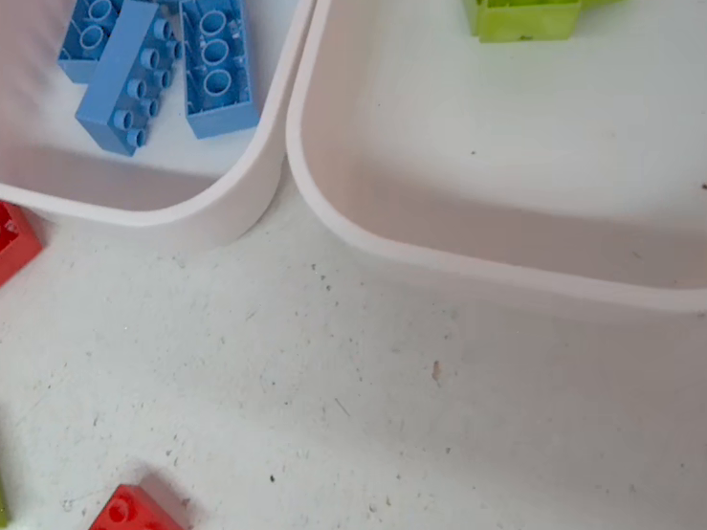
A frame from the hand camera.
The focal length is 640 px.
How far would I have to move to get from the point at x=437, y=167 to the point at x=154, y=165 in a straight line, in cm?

~13 cm

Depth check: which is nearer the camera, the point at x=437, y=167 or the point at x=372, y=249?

the point at x=372, y=249

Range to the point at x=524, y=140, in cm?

~29 cm

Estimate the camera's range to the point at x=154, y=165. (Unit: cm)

~31 cm

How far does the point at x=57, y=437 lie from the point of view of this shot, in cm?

~27 cm

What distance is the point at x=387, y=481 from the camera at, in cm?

~26 cm

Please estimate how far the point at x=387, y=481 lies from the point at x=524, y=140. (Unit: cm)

~14 cm

